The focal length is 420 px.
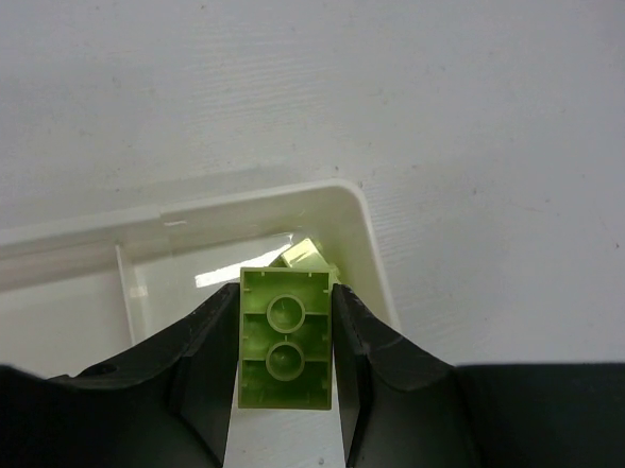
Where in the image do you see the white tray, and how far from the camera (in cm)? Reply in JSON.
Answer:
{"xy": [371, 242], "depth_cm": 20.1}

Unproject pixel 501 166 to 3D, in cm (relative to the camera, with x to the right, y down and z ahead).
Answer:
(13.7, -4.9, 30.4)

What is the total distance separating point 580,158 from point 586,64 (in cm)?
8.7

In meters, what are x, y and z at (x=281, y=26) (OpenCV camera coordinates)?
(-0.022, -0.142, 0.287)

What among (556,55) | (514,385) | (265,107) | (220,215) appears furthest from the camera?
(556,55)

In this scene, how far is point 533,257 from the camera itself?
0.29m

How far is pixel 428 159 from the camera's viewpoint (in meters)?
0.29

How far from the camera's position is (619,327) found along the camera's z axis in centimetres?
29.7

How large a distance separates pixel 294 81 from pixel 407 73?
8.4 centimetres

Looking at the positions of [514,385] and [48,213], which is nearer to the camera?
[514,385]

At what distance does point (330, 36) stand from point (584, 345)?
0.28m

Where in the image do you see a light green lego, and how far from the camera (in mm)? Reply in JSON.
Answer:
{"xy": [283, 338], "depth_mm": 138}

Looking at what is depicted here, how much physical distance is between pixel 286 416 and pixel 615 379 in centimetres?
22.3

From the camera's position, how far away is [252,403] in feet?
0.43

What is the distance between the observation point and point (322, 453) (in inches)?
9.13

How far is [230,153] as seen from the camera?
259 millimetres

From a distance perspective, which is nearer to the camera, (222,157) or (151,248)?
(151,248)

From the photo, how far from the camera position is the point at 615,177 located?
12.90 inches

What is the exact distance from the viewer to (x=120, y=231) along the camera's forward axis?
183 millimetres
